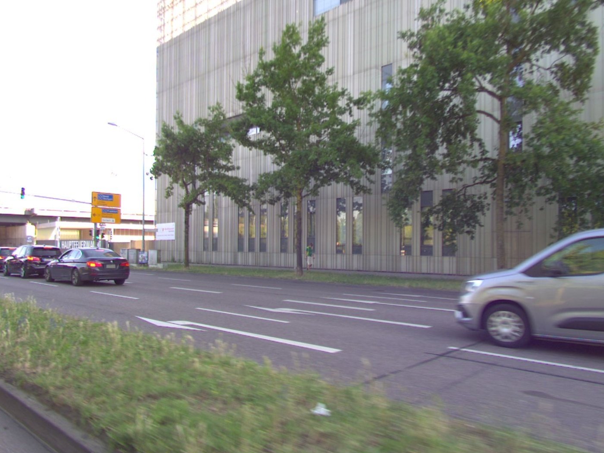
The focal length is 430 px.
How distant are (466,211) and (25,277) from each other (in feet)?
67.3

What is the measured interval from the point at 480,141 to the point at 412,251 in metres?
8.06

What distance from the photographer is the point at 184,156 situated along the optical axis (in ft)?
89.0

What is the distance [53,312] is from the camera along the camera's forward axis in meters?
9.37

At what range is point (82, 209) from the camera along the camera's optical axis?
2843 inches

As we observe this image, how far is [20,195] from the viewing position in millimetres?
31991

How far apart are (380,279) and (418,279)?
1.88m

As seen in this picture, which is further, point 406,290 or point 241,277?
point 241,277

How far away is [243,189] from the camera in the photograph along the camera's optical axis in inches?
1138

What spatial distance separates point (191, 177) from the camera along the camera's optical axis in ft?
95.9

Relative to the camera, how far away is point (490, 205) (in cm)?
1896

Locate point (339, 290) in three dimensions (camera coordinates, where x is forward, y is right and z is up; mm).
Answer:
(16799, 1461, -2453)

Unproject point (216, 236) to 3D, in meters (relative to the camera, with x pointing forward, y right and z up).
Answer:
(37.52, -7.44, -0.87)

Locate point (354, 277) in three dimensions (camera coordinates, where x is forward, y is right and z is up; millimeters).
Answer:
(22608, 2761, -2629)

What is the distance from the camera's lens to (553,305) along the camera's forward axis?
6117 millimetres

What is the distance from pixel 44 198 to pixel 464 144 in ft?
104

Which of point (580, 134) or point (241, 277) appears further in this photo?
point (241, 277)

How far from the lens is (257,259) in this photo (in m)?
33.9

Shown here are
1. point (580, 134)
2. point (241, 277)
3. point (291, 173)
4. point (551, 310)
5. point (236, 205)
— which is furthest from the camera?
point (236, 205)

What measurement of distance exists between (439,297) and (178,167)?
21316mm

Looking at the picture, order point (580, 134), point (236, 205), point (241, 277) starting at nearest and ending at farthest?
point (580, 134) → point (241, 277) → point (236, 205)

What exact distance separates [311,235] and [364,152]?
12.5 meters

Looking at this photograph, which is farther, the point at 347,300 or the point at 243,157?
the point at 243,157
